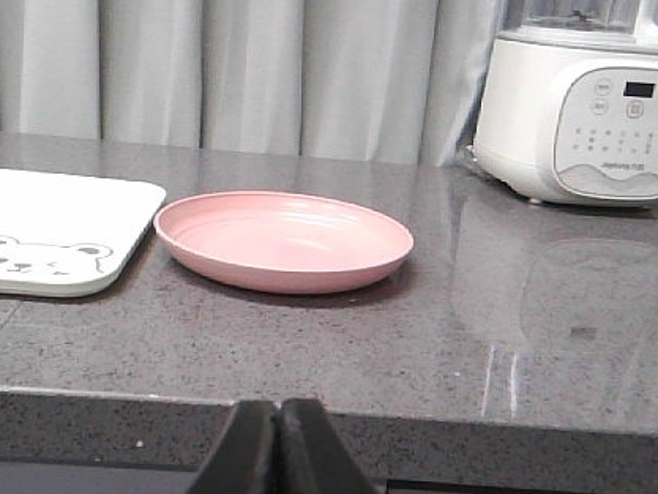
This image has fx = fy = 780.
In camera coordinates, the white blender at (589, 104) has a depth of 31.5 inches.
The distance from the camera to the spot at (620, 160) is 32.3 inches.
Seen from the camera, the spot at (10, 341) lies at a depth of 17.0 inches.
